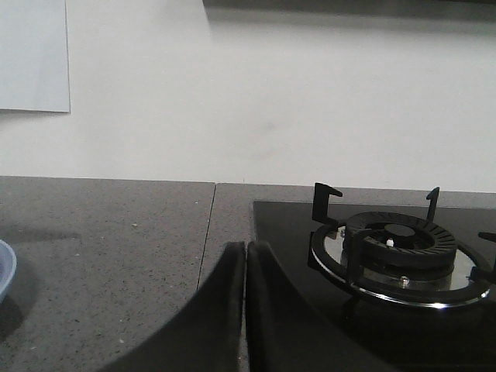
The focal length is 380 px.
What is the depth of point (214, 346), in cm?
6.5
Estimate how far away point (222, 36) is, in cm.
61.7
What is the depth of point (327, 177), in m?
0.691
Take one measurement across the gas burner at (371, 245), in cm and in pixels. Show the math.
True size ≈ 17.9 cm
Edge pixels: (310, 243), (473, 249)
Size in the image = √((473 - 310)² + (249 - 243)²) = 163 px
